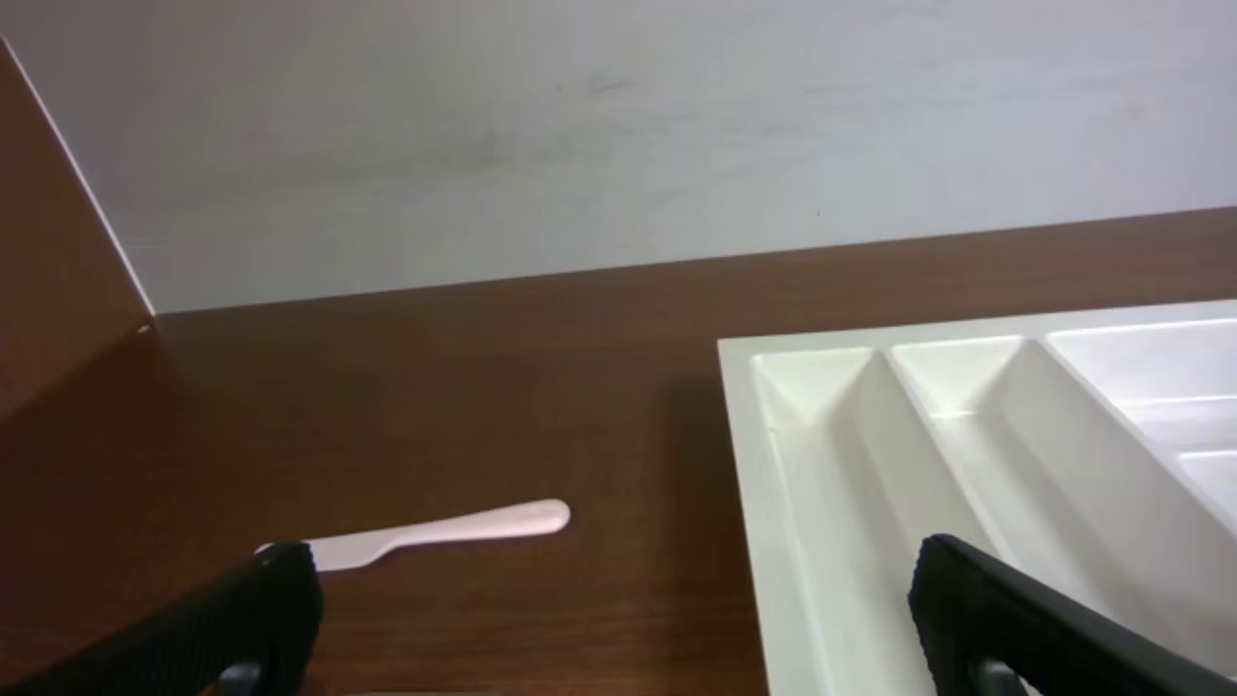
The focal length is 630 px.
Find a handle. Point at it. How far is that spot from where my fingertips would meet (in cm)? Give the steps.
Where the fingertips would meet: at (615, 571), depth ~ 9.5 cm
Handle: at (534, 519), depth ~ 33.1 cm
Forward = object depth - fingertip depth = 33.1 - 9.5 = 23.6 cm
Right of the fingertips ~ -4.5 cm
Down from the fingertips ~ 5.6 cm
Total distance = sqrt(forward**2 + right**2 + down**2) = sqrt(23.6**2 + (-4.5)**2 + 5.6**2) = 24.7 cm
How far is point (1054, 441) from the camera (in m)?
0.31
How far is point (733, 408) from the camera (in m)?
0.32
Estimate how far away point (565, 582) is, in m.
0.30
